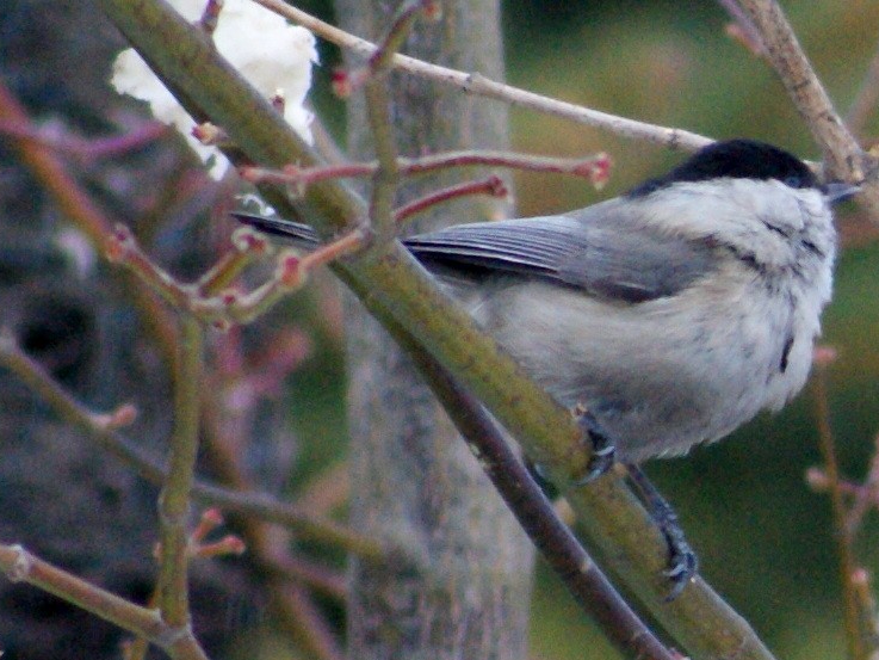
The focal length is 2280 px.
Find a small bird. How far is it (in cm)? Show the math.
Location: (656, 293)
Edges: (236, 216), (828, 283)
Span in pixels = sqrt((828 - 236)^2 + (283 - 216)^2) = 596 px
Physical span ≈ 11.6 cm
Depth = focal length * physical span / span in pixels = 2280 * 11.6 / 596 = 44.4 cm
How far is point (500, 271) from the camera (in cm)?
44.6
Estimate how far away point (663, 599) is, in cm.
37.0
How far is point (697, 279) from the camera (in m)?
0.442
